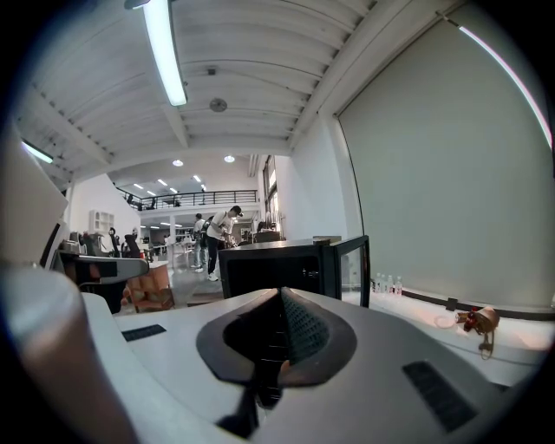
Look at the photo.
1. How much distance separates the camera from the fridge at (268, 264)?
0.46 m
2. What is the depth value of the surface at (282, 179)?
3.33 m
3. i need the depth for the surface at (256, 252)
0.43 m
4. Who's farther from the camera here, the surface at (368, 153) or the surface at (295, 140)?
The surface at (295, 140)
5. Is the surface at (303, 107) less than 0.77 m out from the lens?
No
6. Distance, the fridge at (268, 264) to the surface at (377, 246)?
1.30 m
